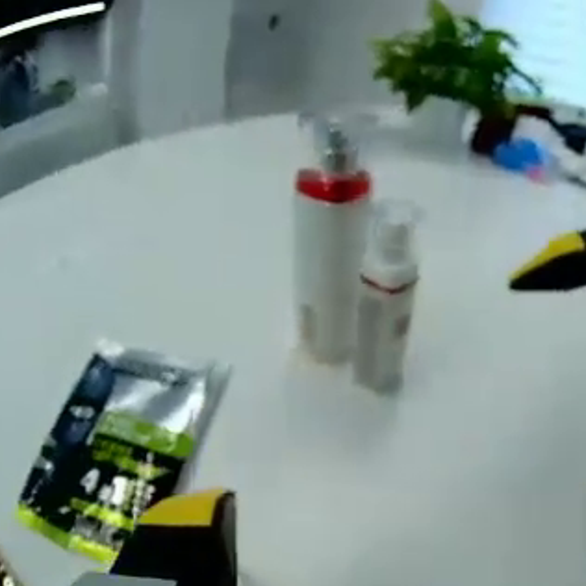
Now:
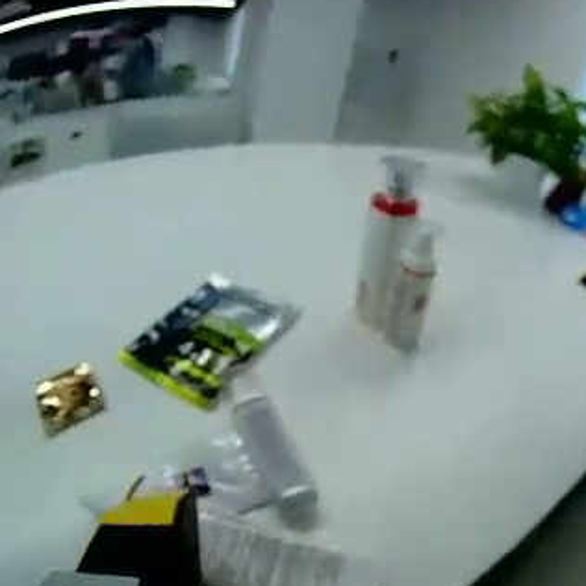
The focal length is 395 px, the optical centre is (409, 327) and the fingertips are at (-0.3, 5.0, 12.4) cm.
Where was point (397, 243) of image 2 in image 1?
[353, 246]
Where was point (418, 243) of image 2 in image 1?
[385, 241]
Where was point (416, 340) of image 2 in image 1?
[398, 373]
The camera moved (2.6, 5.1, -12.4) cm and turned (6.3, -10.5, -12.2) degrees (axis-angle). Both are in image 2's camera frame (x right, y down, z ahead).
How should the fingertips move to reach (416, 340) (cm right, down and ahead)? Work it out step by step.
Same point in image 1: (398, 373)
Lens distortion: small
With the camera's turn undone = (398, 373) rotated by (-6.3, 10.5, 12.2) degrees = (456, 423)
Parallax in y = 423 − 340 = 83 px
Pixels from centre = 423 − 327 = 96 px
Depth = (focal length × move down − pixels from centre × move ahead) / parallax = (395 × 5.1 − 96 × (-12.4)) / 83 = (2014.5 − (-1190.4)) / 83 = 3204.9 / 83 = 38.6 cm
Right of the camera = (x − centre x) × depth / focal length = (416 − 409) × 38.6 / 395 = 0.7 cm
Down from the camera = (y − centre y) × depth / focal length = (340 − 327) × 38.6 / 395 = 1.3 cm
Offset = (right, down, depth) − fingertips = (0.7, 1.3, 38.6) − (-0.3, 5.0, 12.4) = (1.0, -3.7, 26.2) cm
Is that point where the fingertips would close? no
